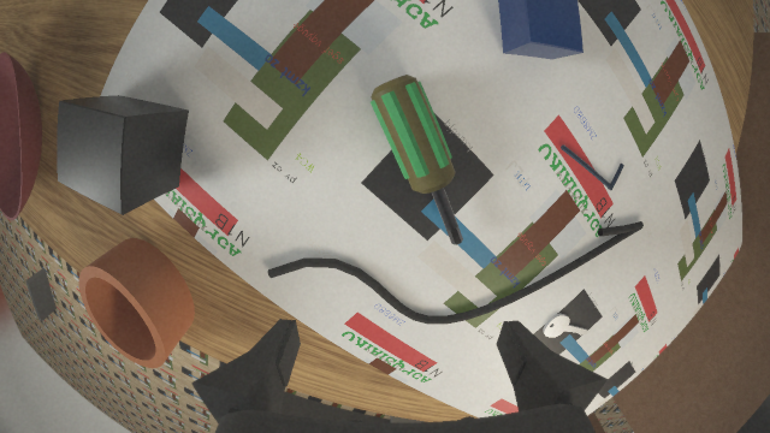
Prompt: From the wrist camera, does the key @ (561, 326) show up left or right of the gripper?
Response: right

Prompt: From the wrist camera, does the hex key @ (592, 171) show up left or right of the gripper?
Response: right

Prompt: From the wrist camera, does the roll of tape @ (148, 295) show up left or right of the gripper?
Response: left

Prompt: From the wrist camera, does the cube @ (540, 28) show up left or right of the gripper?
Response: right

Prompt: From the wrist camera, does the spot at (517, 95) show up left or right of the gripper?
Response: right

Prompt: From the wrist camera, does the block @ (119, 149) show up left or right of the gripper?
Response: left

